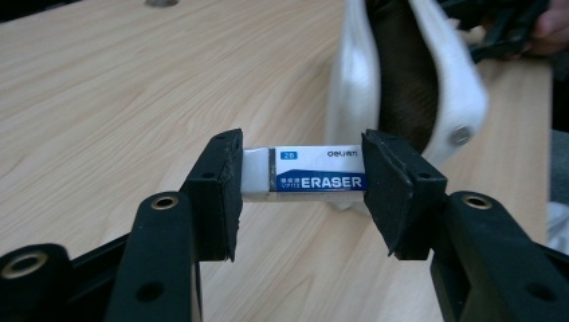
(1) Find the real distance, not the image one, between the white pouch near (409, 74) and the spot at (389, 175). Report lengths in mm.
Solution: 131
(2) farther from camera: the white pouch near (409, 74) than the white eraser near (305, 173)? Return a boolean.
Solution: true
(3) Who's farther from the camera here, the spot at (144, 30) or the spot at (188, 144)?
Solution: spot at (144, 30)
